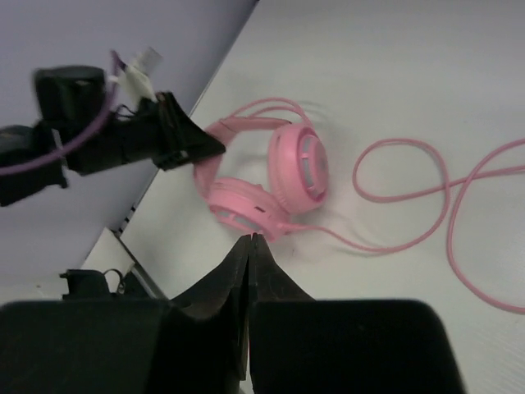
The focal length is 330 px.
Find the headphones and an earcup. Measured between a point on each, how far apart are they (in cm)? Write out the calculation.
Headphones: pixel (239, 203), depth ≈ 35.5 cm
Earcup: pixel (298, 163), depth ≈ 33.7 cm
Difference across the image ≈ 7.4 cm
Depth difference = 35.5 - 33.7 = 1.8 cm
Straight-line distance = sqrt(difference across the image^2 + depth difference^2) = sqrt(7.4^2 + 1.8^2) = 7.6 cm
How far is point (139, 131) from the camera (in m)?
0.40
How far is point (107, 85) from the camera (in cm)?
35.7
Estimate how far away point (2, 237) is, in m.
0.66
